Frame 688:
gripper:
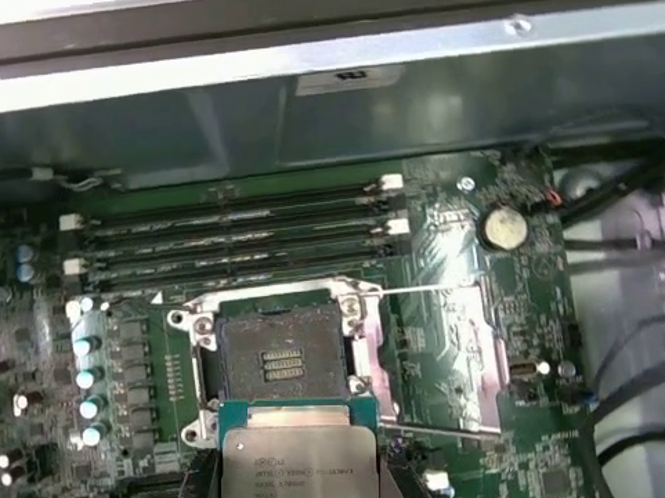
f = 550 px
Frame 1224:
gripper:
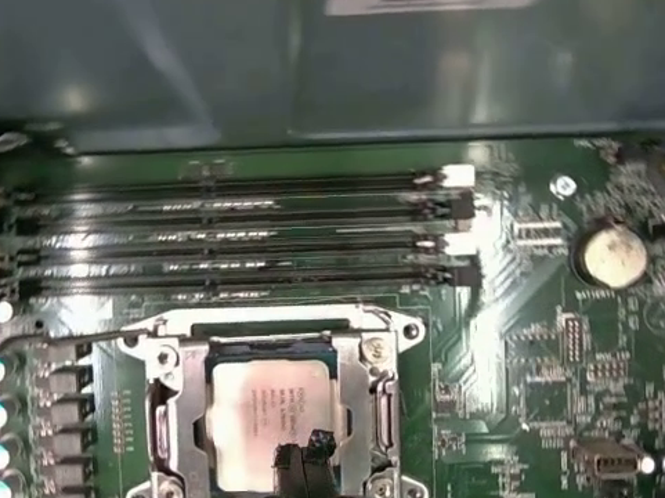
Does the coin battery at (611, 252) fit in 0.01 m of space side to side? Nope
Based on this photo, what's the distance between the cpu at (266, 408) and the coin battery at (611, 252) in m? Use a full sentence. The estimated distance from the coin battery at (611, 252) to the cpu at (266, 408) is 0.123 m.
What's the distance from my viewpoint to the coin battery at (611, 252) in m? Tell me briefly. The coin battery at (611, 252) sits 0.176 m from the camera.
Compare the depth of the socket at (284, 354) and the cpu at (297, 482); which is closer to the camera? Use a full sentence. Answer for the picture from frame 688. Out of the socket at (284, 354) and the cpu at (297, 482), closest to the camera is the cpu.
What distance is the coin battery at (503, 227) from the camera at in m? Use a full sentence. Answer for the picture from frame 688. The depth at the coin battery at (503, 227) is 0.259 m.
